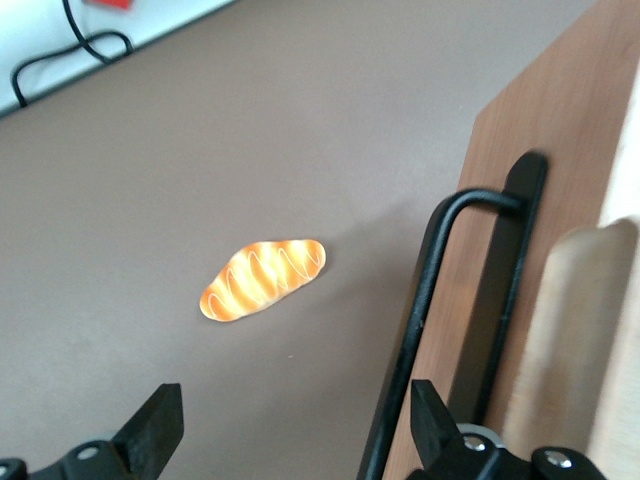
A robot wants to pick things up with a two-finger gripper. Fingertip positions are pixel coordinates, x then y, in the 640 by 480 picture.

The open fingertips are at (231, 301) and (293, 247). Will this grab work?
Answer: No

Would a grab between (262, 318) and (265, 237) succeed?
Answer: Yes

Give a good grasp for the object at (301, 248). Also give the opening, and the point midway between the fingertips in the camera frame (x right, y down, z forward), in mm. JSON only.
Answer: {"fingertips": [[241, 239], [284, 309]], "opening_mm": 82, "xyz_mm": [-60, 28, 388]}

